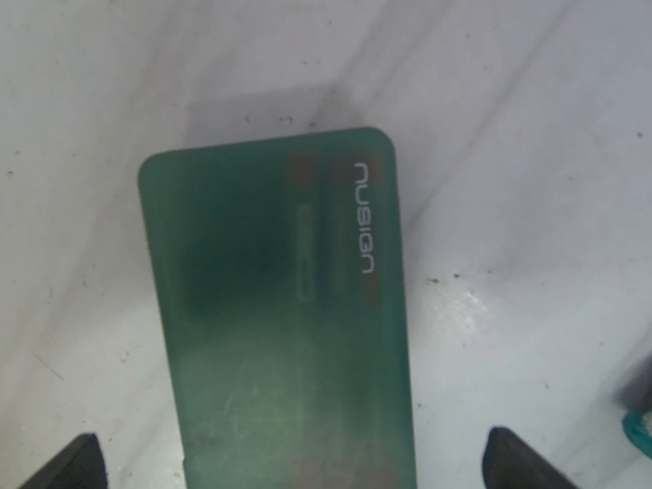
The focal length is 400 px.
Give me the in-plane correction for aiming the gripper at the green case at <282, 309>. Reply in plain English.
Go 0.3 centimetres left and 2.0 centimetres up.
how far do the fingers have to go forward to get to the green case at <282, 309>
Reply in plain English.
Still 2.6 centimetres.
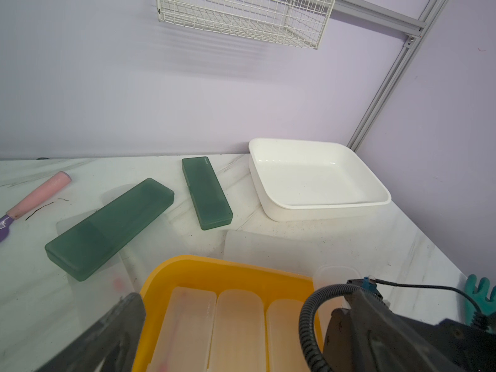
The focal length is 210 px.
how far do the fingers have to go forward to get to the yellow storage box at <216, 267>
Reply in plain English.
Still 17.0 centimetres.
